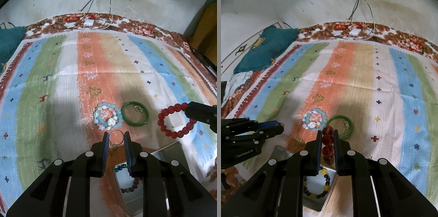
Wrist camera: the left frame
**Distance, the tray @ <172, 150> to the surface at <68, 148>? Answer in a sentence.**
I'd say 21.4 cm.

**Tell me how far into the scene the surface at <134, 97> sits, measured from the camera. Tell me briefly.**
Around 28.9 cm.

**How far into the scene is the tray @ <172, 150>, counting from the camera? Answer in a sentence.**
It's about 16.6 cm away.

